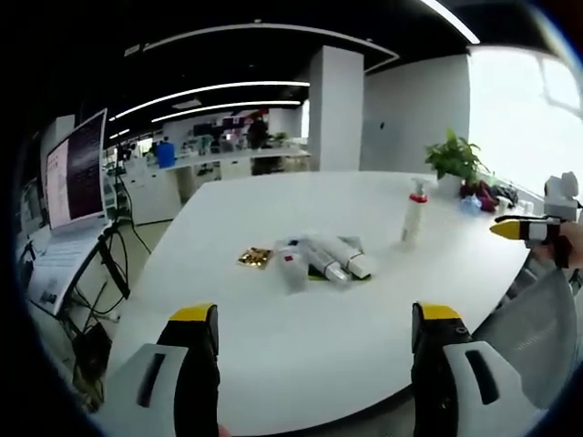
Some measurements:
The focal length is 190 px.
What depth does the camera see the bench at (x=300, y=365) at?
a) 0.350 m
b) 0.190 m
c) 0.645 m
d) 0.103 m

b

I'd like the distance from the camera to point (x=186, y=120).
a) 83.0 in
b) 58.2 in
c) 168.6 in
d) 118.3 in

c

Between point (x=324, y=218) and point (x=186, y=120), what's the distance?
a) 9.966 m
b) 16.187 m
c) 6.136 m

c

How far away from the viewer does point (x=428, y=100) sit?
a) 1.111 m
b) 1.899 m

b

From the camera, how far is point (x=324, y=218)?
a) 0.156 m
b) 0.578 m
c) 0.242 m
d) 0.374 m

b

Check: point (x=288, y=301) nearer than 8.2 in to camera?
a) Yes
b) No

b

